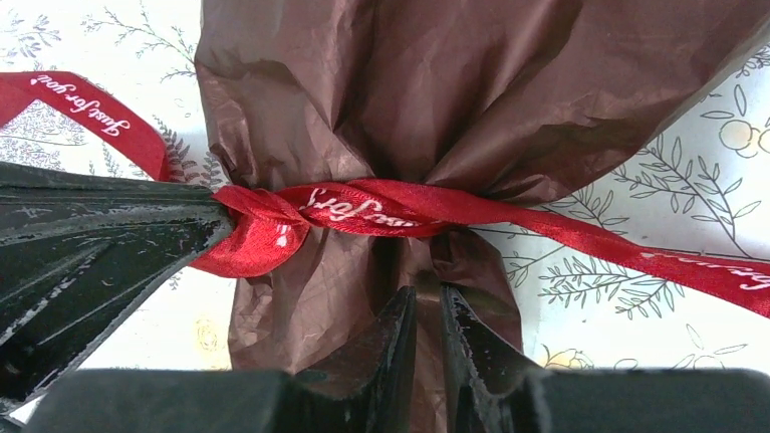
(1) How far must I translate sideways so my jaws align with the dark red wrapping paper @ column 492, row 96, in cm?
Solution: 2.0 cm to the right
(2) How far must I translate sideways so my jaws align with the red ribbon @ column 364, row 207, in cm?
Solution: 1.9 cm to the left
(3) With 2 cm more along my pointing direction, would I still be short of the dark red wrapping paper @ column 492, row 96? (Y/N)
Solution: Y
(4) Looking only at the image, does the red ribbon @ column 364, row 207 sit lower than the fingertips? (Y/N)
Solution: N
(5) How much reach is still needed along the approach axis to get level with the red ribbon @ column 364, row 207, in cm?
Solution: 1.2 cm
